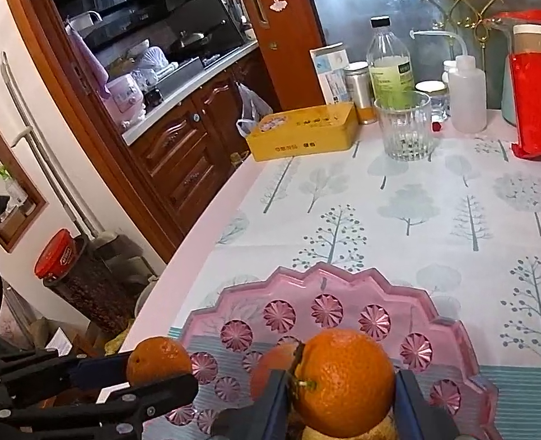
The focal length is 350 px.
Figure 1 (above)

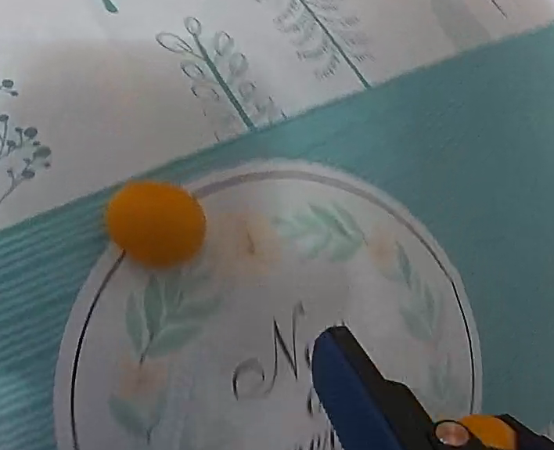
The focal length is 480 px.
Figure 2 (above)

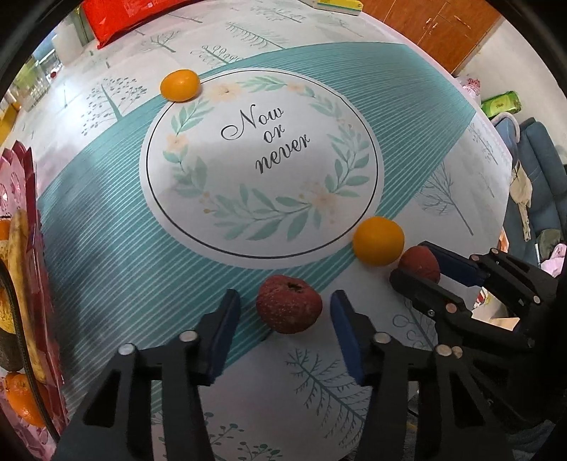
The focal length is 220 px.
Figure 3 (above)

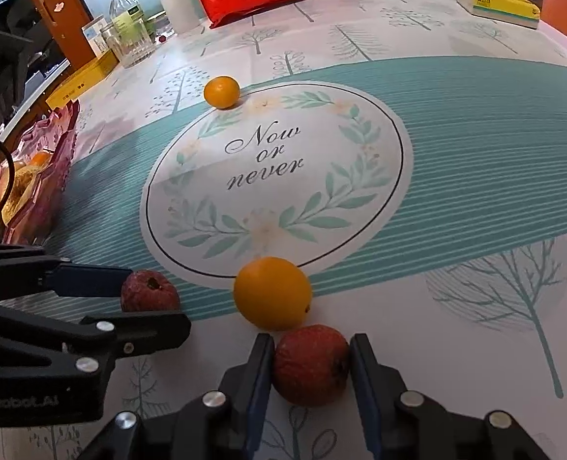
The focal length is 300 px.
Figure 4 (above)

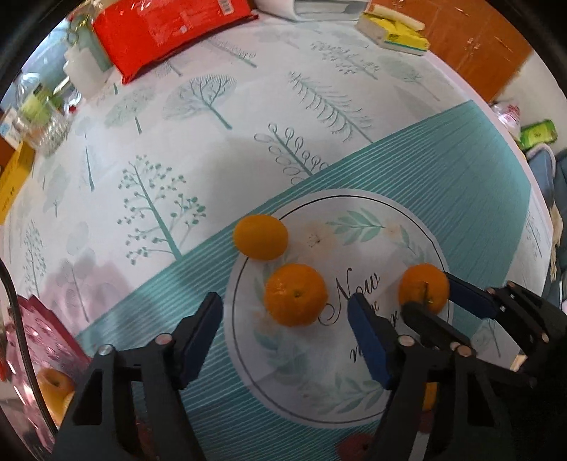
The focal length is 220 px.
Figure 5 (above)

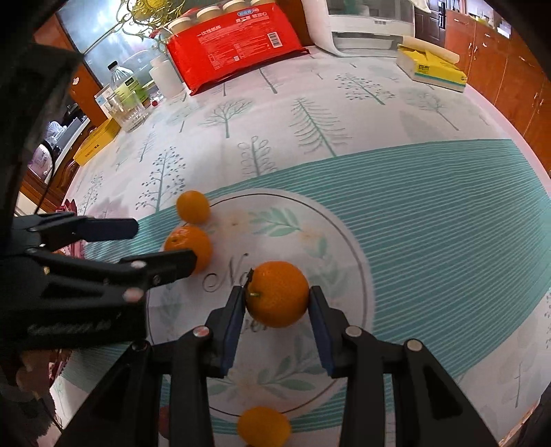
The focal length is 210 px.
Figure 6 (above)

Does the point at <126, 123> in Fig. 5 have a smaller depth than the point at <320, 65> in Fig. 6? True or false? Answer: True.
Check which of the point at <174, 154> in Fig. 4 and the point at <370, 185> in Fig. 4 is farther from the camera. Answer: The point at <174, 154> in Fig. 4.
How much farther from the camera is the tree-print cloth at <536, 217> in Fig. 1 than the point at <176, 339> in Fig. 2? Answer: 5 inches.
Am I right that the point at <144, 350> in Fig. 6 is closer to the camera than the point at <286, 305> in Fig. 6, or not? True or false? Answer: True.
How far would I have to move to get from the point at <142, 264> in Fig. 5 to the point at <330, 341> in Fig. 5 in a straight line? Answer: Approx. 6 inches.
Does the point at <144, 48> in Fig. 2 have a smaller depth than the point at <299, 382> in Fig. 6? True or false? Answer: False.
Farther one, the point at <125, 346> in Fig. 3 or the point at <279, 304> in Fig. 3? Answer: The point at <279, 304> in Fig. 3.
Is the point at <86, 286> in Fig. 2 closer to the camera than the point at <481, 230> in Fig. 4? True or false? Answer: False.
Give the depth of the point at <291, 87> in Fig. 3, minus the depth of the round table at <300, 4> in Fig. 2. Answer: -4 inches.
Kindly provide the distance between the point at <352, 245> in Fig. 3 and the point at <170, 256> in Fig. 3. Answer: Approx. 5 inches.
